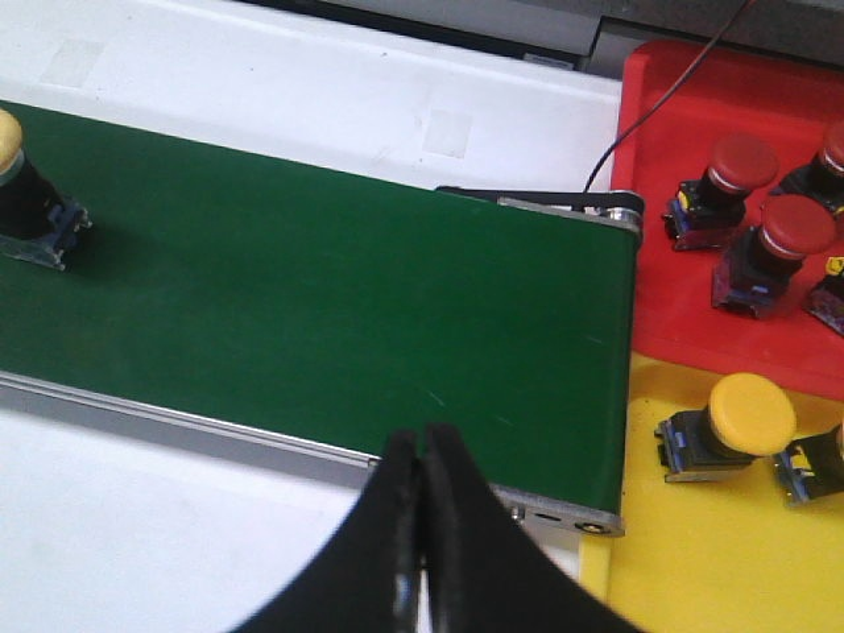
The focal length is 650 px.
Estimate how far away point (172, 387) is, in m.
0.294
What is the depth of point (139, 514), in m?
0.334
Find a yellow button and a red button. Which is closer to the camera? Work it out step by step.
Yellow button: pixel (752, 412), depth ≈ 29.3 cm
Red button: pixel (745, 161), depth ≈ 36.2 cm
Compare the depths: 29.3 < 36.2
Closer: yellow button
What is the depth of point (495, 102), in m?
0.481
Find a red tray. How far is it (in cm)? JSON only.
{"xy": [774, 99], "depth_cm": 46.9}
